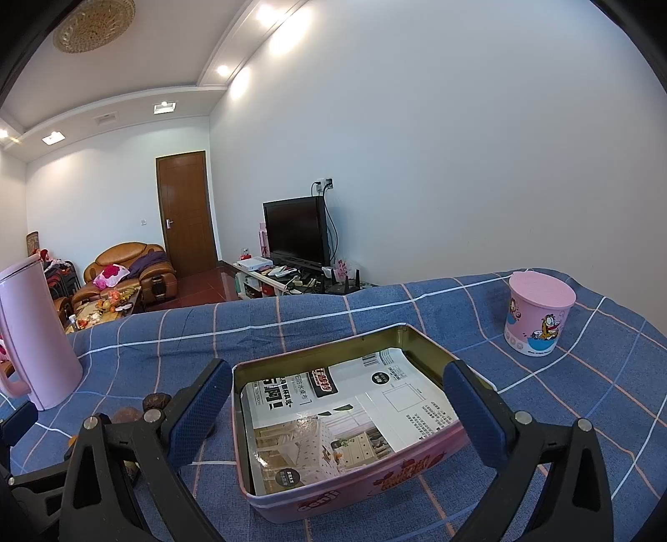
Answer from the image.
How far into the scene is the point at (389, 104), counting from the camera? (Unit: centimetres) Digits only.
107.5

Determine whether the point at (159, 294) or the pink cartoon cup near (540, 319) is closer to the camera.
pink cartoon cup near (540, 319)

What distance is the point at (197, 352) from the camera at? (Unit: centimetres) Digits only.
28.8

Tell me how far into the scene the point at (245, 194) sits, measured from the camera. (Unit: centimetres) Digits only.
267.7

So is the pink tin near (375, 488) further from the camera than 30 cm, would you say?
No.

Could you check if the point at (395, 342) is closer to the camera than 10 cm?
No.

